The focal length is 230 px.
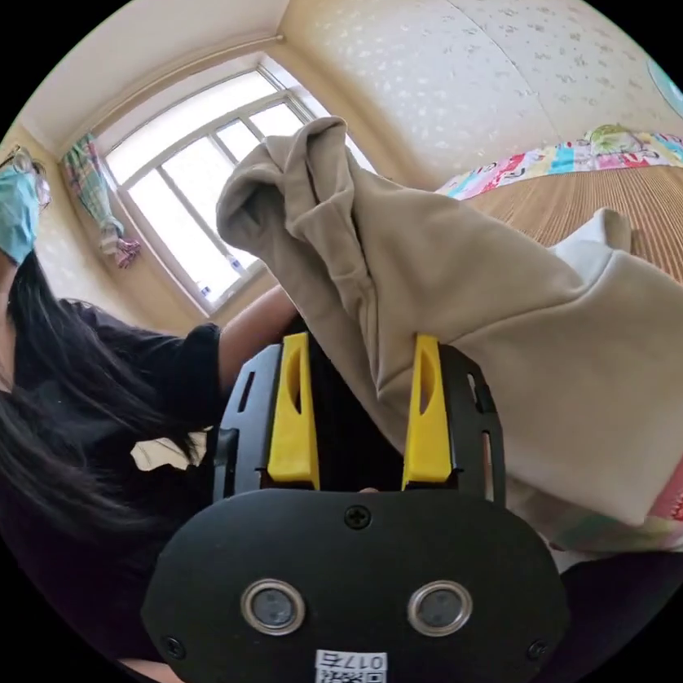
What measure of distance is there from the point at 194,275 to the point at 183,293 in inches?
7.26

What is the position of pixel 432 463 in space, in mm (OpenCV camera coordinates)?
(27, 37, 60)

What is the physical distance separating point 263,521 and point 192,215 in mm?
2139

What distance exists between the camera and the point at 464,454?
6.1cm

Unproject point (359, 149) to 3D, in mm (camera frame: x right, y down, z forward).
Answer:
(143, -1744, 1644)

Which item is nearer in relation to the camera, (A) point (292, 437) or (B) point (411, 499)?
(B) point (411, 499)

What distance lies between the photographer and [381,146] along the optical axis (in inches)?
65.88

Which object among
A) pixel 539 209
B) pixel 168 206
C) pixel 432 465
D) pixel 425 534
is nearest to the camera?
pixel 425 534

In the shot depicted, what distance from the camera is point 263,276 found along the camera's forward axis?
5.407ft

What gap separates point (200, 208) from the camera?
148.9 cm

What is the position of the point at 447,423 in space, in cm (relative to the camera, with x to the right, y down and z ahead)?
(3.7, 2.8, 7.1)

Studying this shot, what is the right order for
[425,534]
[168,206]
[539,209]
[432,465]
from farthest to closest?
[168,206] → [539,209] → [432,465] → [425,534]

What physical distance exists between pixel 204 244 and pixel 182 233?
228mm

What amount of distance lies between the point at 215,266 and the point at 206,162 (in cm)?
97.4

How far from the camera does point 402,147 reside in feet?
5.28

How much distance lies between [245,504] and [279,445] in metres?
0.02

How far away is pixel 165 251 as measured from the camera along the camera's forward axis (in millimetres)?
1416

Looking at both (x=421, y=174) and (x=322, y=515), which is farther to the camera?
(x=421, y=174)

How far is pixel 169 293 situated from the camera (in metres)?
1.43

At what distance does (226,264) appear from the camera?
5.353 ft

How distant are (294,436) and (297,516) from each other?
0.03m

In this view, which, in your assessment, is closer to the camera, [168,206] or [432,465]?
[432,465]

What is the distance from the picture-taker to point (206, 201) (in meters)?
1.49
